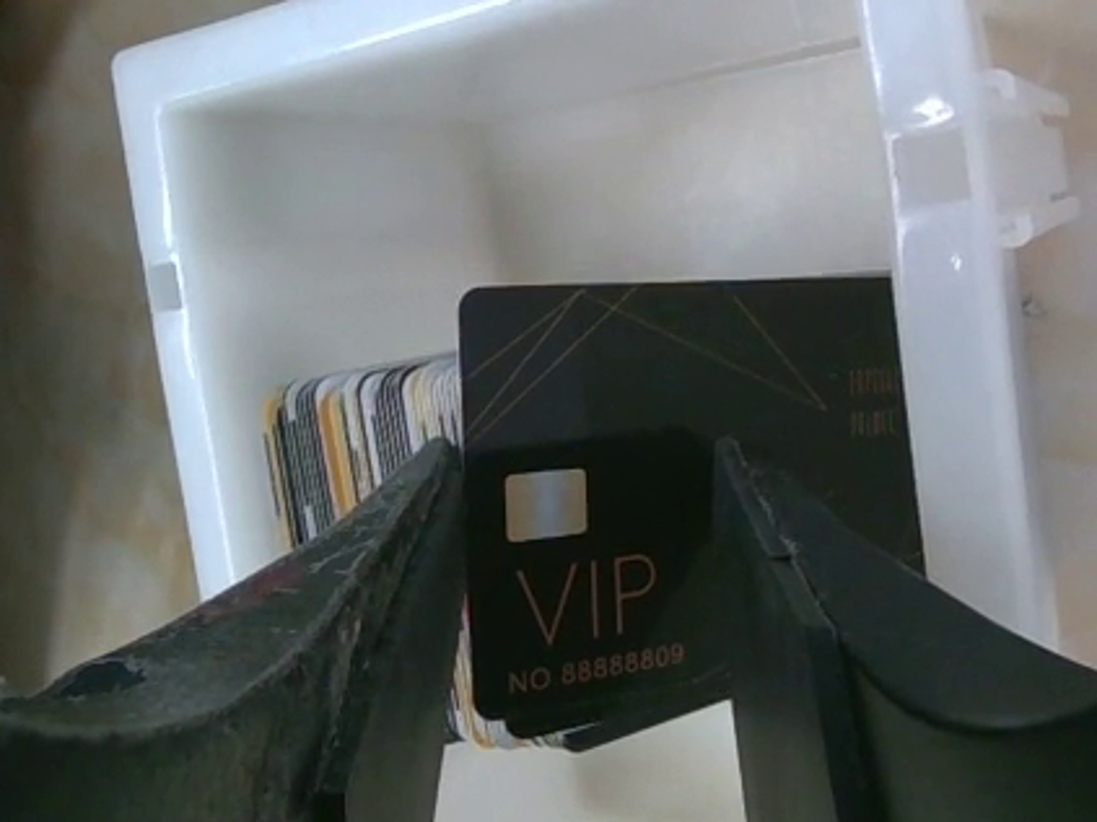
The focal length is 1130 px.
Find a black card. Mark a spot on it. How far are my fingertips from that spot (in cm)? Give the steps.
Where the fingertips would meet: at (595, 458), depth ≈ 14.9 cm
Black card: at (621, 374), depth ≈ 14.2 cm
Forward = object depth - fingertip depth = 14.2 - 14.9 = -0.7 cm
Right of the fingertips ≈ 0.3 cm
Down from the fingertips ≈ -1.1 cm
Total distance = √(forward² + right² + down²) = √((-0.7)² + 0.3² + (-1.1)²) = 1.3 cm
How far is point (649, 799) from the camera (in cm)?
22.7
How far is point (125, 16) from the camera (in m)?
0.271
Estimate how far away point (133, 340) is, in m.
0.283
